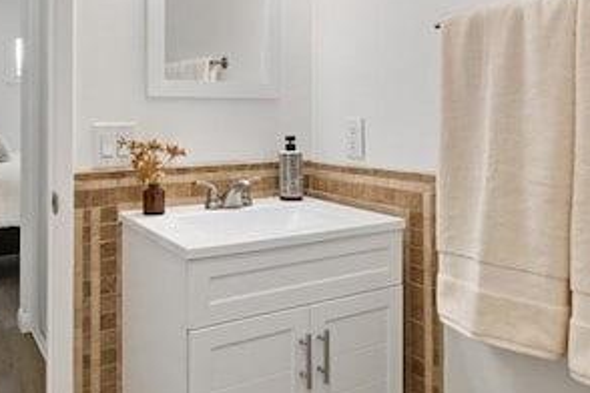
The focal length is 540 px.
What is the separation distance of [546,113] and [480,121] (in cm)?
17

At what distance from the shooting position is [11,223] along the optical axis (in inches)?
152

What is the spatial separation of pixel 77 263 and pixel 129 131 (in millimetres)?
411

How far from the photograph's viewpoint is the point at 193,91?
1723 mm

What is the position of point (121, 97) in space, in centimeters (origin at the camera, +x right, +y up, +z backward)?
(-53, 31, -160)

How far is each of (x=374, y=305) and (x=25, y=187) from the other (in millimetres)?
2197

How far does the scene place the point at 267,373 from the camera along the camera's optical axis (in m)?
1.37

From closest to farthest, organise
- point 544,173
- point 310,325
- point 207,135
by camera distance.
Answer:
point 544,173 < point 310,325 < point 207,135

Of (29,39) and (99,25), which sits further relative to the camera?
(29,39)

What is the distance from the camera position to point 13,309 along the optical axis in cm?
329

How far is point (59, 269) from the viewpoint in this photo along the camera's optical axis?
154 centimetres

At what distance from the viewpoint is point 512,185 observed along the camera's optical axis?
4.02ft

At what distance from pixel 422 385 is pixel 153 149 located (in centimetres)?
103

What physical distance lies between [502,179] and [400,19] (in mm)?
622

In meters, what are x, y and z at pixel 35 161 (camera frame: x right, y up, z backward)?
(-1.39, 0.20, -2.79)

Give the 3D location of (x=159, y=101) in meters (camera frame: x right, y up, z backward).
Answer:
(-0.43, 0.31, -1.67)

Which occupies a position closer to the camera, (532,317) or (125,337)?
(532,317)

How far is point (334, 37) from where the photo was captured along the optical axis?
6.08 feet

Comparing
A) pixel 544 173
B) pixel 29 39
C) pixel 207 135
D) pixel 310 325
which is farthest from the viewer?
pixel 29 39

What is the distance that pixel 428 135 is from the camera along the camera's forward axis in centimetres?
155

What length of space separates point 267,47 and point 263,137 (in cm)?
32

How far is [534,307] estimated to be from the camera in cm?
121

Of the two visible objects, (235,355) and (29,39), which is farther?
(29,39)
